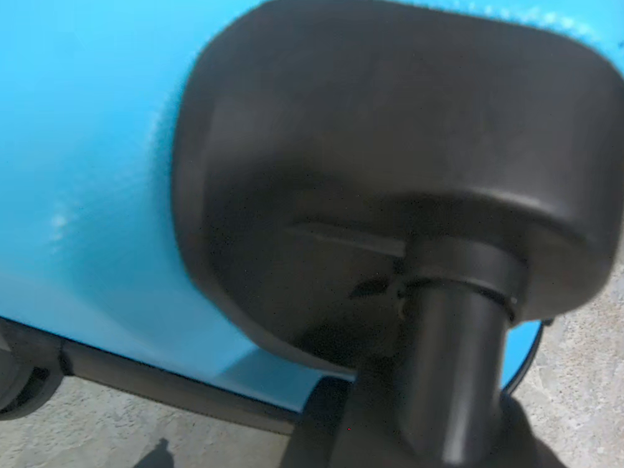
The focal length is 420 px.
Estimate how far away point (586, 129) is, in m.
0.061
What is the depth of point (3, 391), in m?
0.216
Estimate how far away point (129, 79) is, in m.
0.075
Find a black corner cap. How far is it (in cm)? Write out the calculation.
Pixel: (390, 141)
Opposite edges: (173, 152), (619, 231)
Apparent size = √((619 − 173)² + (231 − 152)²) = 453 px
True size ≈ 7.1 cm
Distance = focal length × true size / apparent size = 420 × 7.1 / 453 = 6.6 cm
